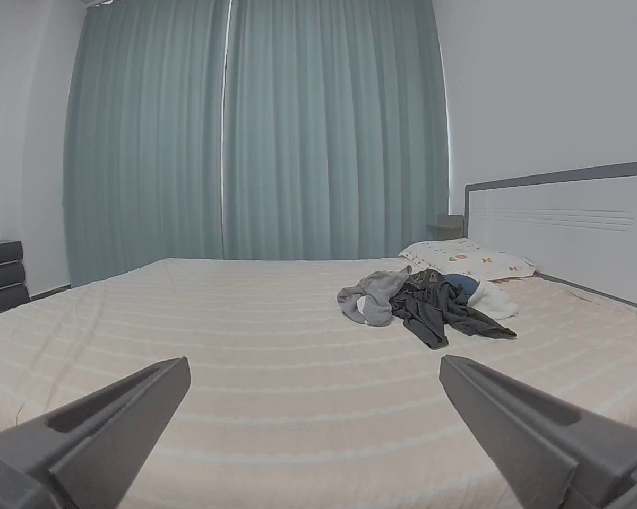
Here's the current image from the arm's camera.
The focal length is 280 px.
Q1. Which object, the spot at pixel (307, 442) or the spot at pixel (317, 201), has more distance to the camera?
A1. Comparing the spot at pixel (307, 442) with the spot at pixel (317, 201), the object at greater depth is the spot at pixel (317, 201).

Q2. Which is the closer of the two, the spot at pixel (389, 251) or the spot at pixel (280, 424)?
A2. Looking at the spot at pixel (389, 251) and the spot at pixel (280, 424), what sits nearer the lens is the spot at pixel (280, 424).

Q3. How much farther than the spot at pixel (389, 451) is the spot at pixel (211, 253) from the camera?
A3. Subtracting the depth of the spot at pixel (389, 451) from that of the spot at pixel (211, 253) gives 167.8cm.

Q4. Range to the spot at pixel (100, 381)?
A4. From the viewpoint of this photo, the spot at pixel (100, 381) is 40.7cm away.

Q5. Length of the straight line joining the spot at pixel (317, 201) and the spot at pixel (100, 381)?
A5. Taking depth into account, the spot at pixel (317, 201) and the spot at pixel (100, 381) are 170.4cm apart.

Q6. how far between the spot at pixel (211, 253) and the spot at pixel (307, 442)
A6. The distance separating the spot at pixel (211, 253) and the spot at pixel (307, 442) is roughly 185.7cm.

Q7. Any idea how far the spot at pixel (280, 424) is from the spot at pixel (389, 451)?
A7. The spot at pixel (389, 451) lies at a distance from the spot at pixel (280, 424) of about 16.0cm.

